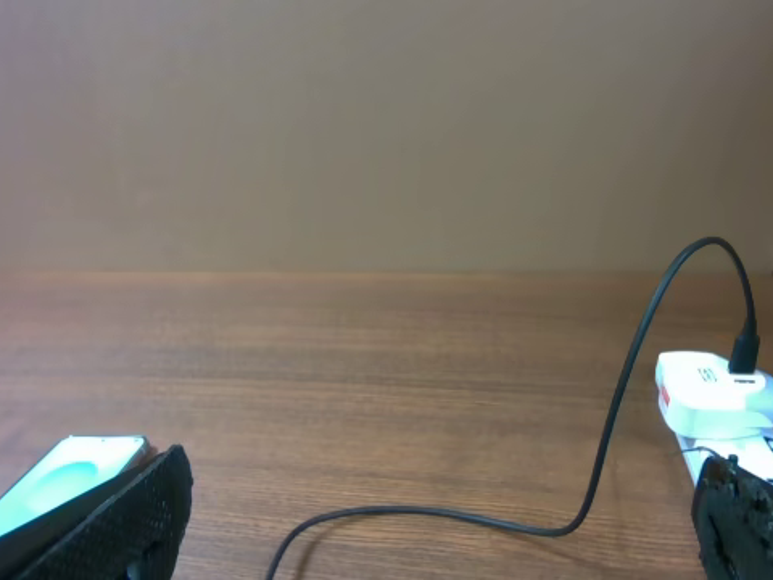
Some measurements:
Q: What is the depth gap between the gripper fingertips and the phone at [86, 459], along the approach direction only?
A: Something like 20.4 cm.
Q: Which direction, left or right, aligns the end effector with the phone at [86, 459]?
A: The phone at [86, 459]? left.
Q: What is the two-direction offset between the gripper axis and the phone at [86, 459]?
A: Shift 25.0 cm left and 18.6 cm down.
